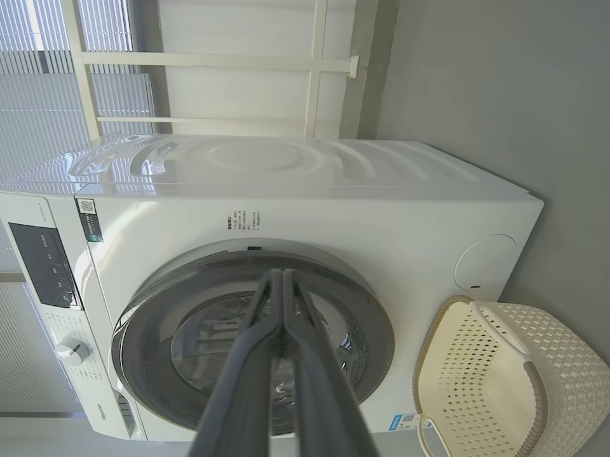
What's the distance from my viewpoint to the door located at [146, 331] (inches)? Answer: 16.8 in
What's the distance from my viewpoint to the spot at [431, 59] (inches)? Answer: 30.2 in
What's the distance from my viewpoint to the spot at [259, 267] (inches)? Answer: 15.4 in
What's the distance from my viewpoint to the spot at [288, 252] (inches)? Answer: 15.7 in
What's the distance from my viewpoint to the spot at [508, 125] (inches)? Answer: 21.2 in
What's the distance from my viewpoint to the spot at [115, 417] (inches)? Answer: 22.7 in
